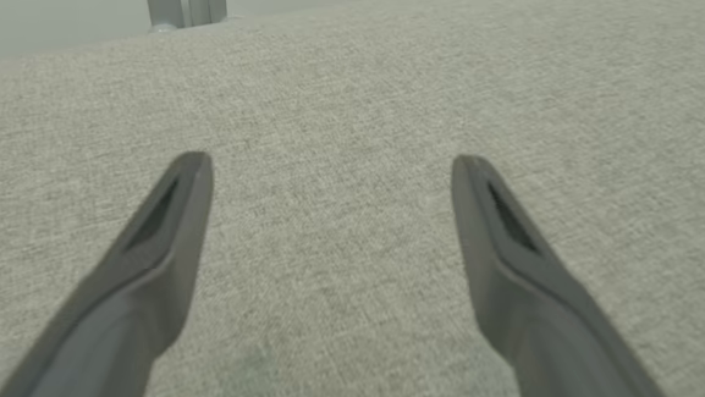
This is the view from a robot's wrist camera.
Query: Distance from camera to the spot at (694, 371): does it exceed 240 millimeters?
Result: No.
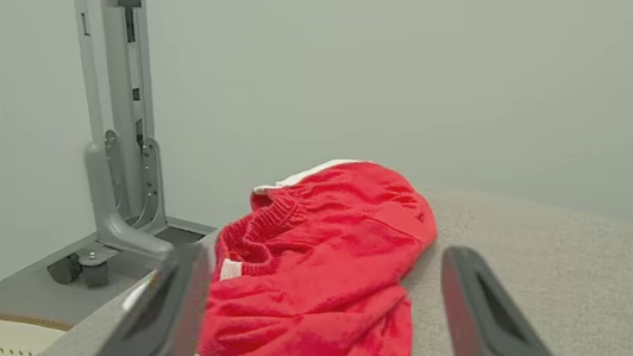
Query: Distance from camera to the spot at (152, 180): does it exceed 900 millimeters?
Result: Yes.
